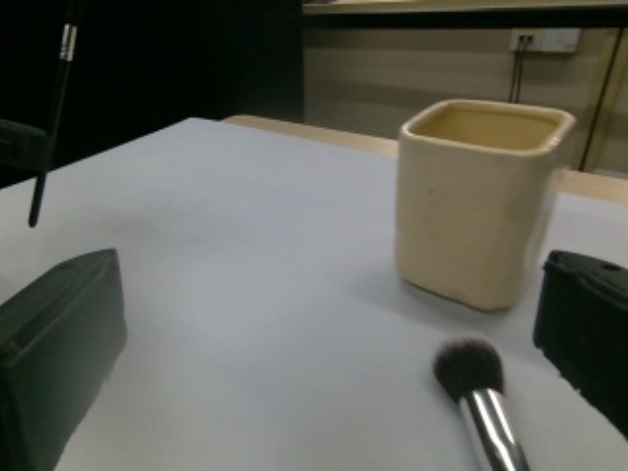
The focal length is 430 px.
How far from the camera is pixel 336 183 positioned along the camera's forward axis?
0.448 m

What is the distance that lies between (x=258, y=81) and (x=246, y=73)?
0.159 feet

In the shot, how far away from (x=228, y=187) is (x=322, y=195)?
0.350ft

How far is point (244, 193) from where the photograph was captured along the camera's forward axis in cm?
44.4

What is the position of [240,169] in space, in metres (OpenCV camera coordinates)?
(-0.087, -0.078, 0.498)

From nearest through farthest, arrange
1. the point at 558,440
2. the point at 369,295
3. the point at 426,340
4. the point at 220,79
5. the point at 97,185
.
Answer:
the point at 558,440
the point at 426,340
the point at 369,295
the point at 97,185
the point at 220,79

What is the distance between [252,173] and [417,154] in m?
0.274

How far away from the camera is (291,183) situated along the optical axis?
17.98 inches

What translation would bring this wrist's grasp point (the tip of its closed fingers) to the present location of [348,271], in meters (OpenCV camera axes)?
(0.023, 0.019, 0.207)

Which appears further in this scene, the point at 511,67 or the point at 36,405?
the point at 511,67

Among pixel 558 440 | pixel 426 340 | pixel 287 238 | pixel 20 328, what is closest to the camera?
pixel 20 328

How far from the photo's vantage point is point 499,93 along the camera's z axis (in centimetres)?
140.1

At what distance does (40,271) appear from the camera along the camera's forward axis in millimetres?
349

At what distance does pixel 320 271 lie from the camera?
322mm

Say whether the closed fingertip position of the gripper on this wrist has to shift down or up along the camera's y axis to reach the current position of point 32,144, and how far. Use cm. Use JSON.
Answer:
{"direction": "up", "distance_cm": 6.5}

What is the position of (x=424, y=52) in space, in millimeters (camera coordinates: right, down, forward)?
(375, -625, 1470)

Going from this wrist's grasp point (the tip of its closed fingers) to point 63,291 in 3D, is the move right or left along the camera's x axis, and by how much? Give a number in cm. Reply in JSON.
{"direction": "left", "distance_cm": 4.4}

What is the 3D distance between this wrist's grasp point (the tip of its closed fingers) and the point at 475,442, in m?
0.137

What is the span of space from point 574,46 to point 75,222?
1.360 meters

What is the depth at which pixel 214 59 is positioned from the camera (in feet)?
4.042

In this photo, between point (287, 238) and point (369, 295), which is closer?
point (369, 295)

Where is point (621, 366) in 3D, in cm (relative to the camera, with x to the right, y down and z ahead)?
(5.1, 2.2, 7.4)

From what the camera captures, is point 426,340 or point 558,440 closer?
point 558,440

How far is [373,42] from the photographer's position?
1.552m

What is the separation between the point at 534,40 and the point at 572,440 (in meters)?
1.351

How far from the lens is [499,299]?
0.263 metres

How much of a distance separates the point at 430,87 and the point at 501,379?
1.467m
